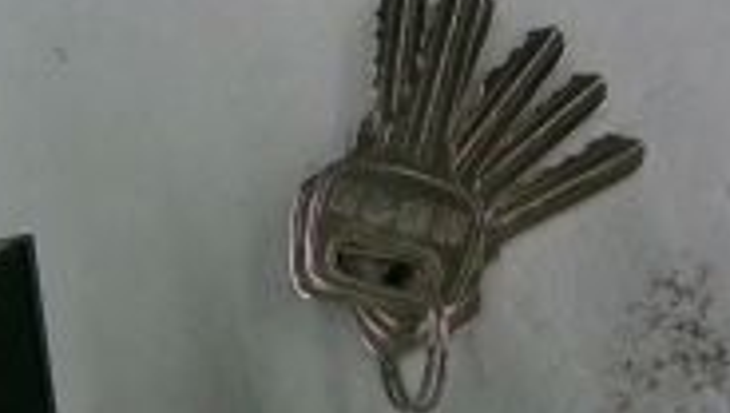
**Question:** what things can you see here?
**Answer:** a bunch of metal keys on a ring, a dark object at the left edge and some dark specks on a pale surface.

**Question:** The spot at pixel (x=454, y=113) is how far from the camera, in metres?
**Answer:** approx. 0.130 m

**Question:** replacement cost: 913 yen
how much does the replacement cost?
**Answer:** the replacement costs 913 yen.

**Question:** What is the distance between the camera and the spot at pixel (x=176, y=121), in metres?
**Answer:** approx. 0.138 m

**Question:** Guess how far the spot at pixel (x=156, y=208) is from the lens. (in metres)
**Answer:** approx. 0.135 m

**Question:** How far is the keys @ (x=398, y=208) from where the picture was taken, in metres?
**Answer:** approx. 0.124 m

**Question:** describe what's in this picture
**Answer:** a slightly blurry close-up shows several metal keys fanned out on a ring, lying on a pale grey surface.

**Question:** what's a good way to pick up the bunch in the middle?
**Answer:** grip it by the ring or the flat key heads

